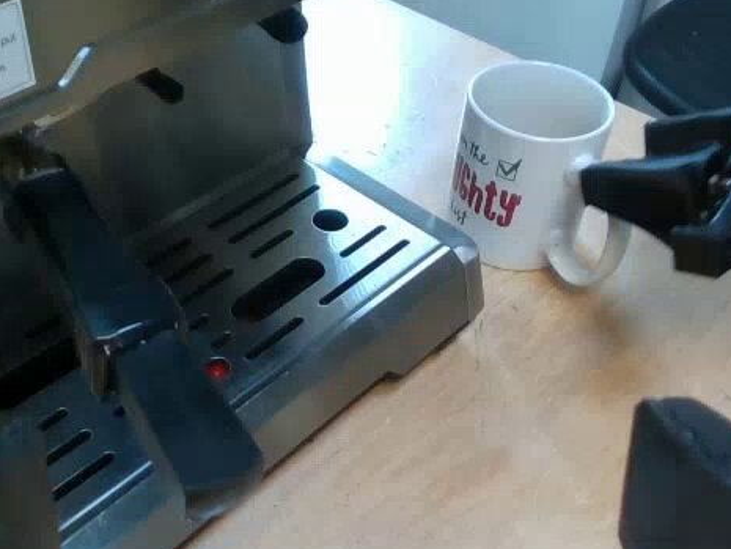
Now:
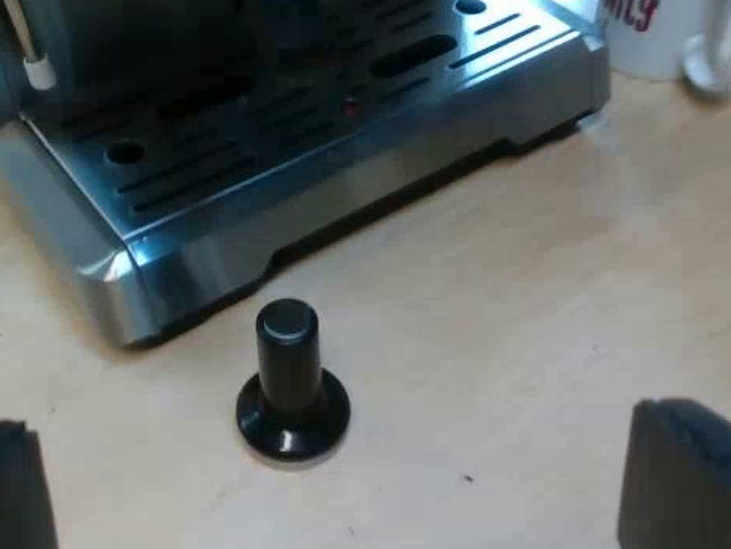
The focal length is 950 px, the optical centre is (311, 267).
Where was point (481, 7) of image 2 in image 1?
[342, 219]
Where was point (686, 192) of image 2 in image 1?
[576, 408]
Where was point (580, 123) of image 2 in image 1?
[457, 334]
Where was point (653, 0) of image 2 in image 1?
[514, 198]
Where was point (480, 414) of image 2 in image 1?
out of view
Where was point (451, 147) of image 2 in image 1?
[334, 395]
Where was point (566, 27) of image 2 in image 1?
[435, 241]
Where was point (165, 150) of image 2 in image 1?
hidden
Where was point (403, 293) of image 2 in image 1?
out of view
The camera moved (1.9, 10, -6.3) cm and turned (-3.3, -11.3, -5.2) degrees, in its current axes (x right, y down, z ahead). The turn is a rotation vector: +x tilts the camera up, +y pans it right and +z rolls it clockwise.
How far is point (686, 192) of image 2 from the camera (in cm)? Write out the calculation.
In image 1: (576, 408)
Lens distortion: small
Without the rotation = (576, 408) rotated by (3.3, 11.3, 5.2) degrees = (776, 395)
Shift in y = 395 - 192 = 203 px
Pixels from centre = 395 - 267 = 128 px
Depth = (focal length * move down - pixels from centre * move ahead) / shift = (950 * 10 - 128 * (-6.3)) / 203 = (9500 - (-806.4)) / 203 = 10306.4 / 203 = 50.8 cm
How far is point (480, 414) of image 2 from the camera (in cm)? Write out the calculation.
In image 1: out of view, so can't triangulate
Depth by eye ≈ 41.7 cm
